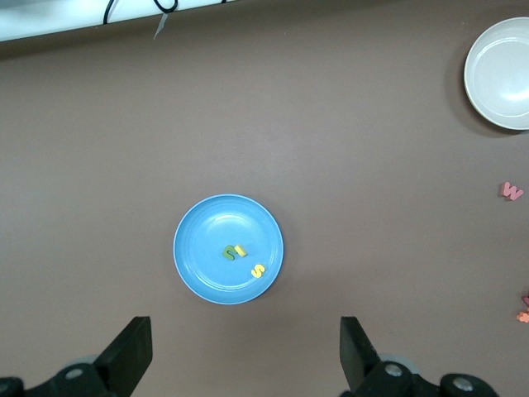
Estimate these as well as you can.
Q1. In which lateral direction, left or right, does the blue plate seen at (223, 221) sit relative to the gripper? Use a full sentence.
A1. The blue plate seen at (223, 221) lies to the gripper's left.

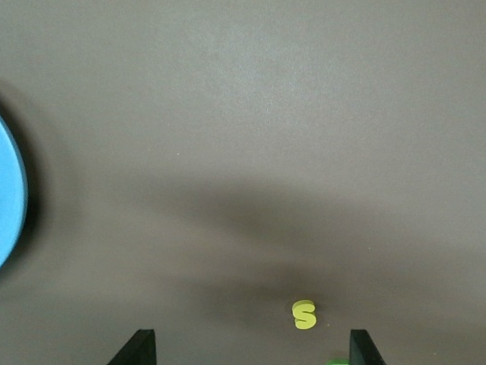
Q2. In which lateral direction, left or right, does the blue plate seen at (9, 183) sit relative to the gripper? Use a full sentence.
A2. The blue plate seen at (9, 183) lies to the gripper's left.

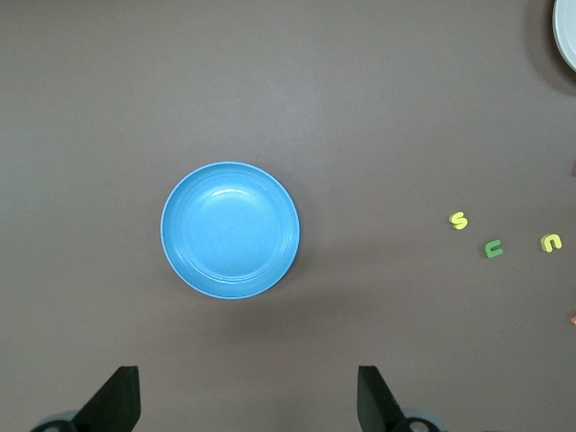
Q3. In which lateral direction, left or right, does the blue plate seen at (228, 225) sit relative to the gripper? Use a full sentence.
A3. The blue plate seen at (228, 225) lies to the gripper's left.

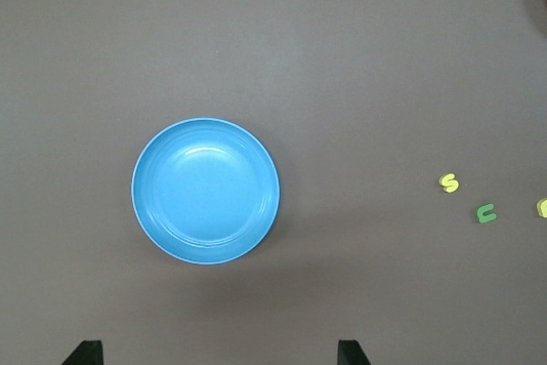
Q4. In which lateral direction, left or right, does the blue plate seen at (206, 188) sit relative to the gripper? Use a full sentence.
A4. The blue plate seen at (206, 188) lies to the gripper's left.

